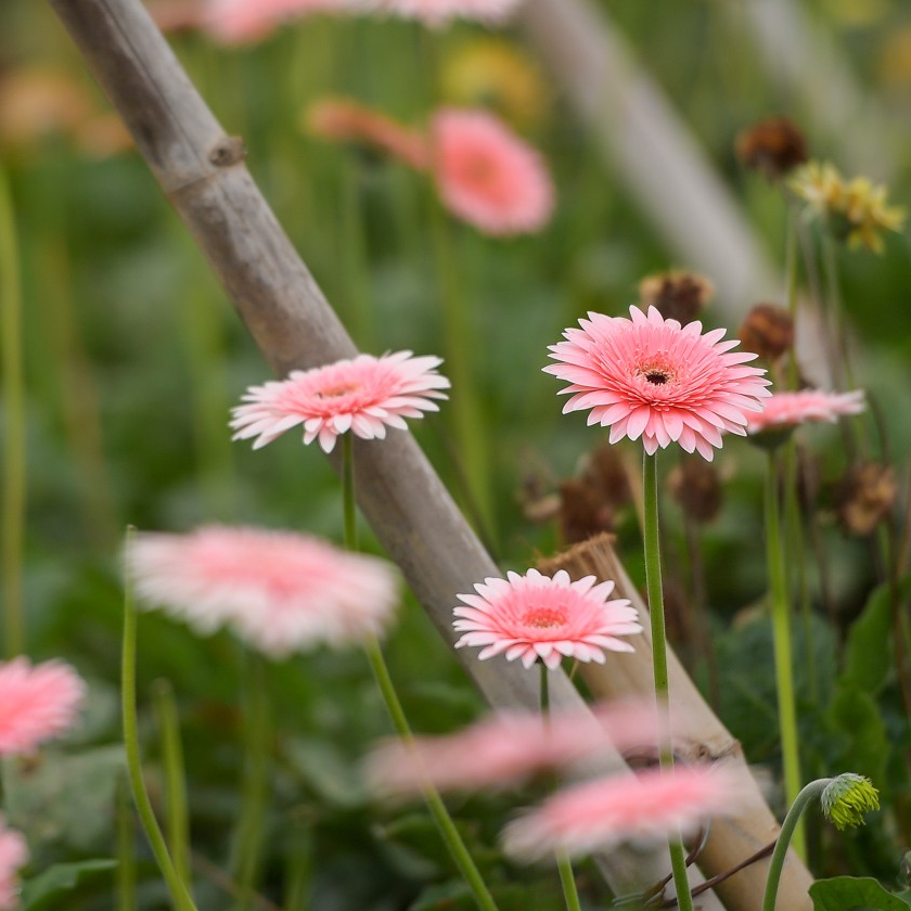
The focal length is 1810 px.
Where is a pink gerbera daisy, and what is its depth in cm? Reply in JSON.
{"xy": [510, 749], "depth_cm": 60.0}
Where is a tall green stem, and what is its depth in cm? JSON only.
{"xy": [662, 704], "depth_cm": 70.2}
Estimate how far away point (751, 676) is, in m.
0.967
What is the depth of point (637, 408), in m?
0.675
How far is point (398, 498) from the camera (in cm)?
76.8
